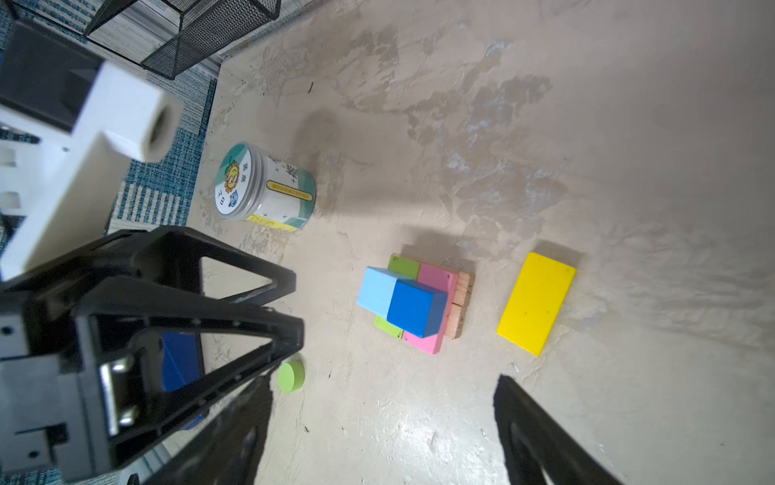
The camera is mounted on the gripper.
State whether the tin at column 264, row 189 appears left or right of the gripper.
Left
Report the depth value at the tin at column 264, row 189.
About 294 mm
